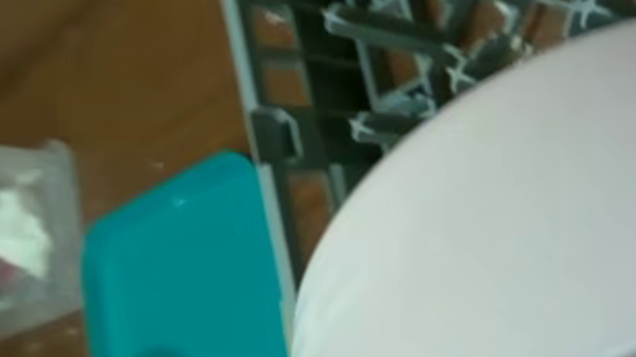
1. Depth to the surface at (296,46), please. Answer in centimetres.
35.9 cm.
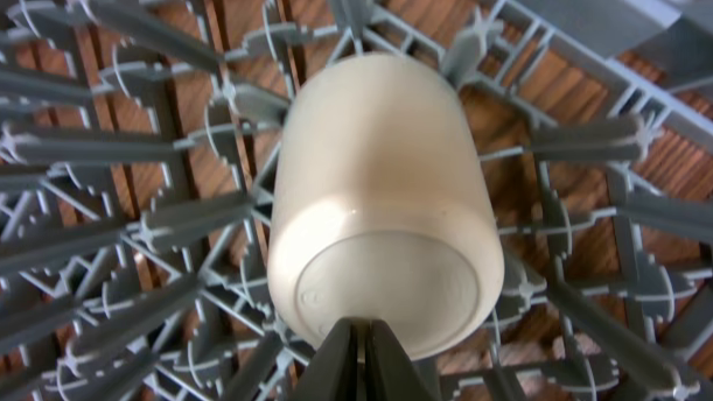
2. Depth to the surface at (693,108), please. Answer in centimetres.
17.3 cm.
